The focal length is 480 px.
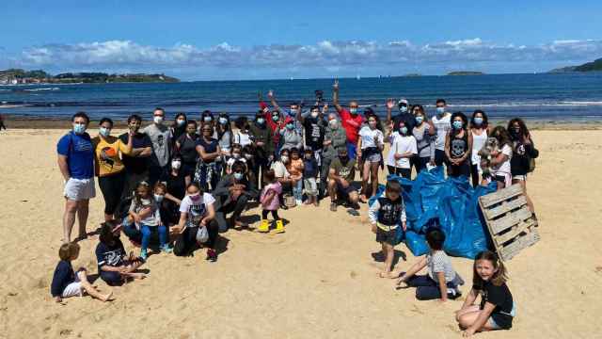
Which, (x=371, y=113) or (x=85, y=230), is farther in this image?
(x=371, y=113)

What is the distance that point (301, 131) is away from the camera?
10062mm

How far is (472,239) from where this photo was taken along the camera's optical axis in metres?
6.92

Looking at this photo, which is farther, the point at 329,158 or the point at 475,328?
the point at 329,158

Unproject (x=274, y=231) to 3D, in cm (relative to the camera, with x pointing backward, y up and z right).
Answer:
(-800, -103, -45)

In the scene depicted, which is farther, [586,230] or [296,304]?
[586,230]

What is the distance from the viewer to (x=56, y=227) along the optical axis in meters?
8.34

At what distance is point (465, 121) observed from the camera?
8125mm

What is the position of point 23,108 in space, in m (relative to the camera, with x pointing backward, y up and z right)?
(-43.47, 5.54, -25.28)

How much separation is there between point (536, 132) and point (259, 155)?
14748mm

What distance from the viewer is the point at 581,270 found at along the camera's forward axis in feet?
21.0

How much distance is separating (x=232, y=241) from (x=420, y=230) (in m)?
2.94

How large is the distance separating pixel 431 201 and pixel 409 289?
73.0 inches

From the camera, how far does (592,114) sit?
28.6m

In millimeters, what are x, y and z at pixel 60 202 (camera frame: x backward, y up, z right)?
(-9984, -700, -5038)

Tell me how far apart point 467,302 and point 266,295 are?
91.5 inches

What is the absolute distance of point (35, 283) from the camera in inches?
246

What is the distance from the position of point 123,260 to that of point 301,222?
3.15 meters

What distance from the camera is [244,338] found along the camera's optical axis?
493 cm

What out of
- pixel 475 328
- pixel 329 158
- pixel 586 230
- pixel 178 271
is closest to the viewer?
pixel 475 328

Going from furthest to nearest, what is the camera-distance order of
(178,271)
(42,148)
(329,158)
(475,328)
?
(42,148) > (329,158) > (178,271) > (475,328)

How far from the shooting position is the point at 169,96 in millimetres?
65375

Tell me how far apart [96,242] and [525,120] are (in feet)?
83.2
